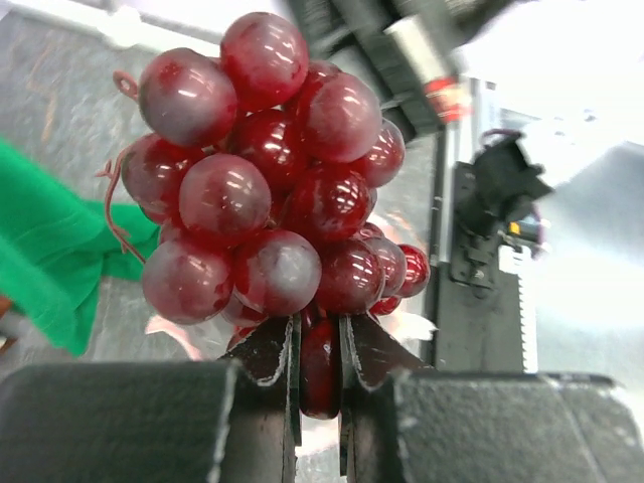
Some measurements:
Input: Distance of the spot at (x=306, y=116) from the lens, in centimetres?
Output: ~9.4 centimetres.
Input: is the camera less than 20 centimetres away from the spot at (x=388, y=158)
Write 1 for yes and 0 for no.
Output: 1
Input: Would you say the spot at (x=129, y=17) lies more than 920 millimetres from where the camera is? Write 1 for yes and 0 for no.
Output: 0
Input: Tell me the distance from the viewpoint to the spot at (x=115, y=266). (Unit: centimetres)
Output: ~44.7 centimetres.
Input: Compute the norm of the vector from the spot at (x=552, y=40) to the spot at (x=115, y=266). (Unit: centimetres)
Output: ~72.8 centimetres.
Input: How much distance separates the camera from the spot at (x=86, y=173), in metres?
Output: ~0.509 metres.
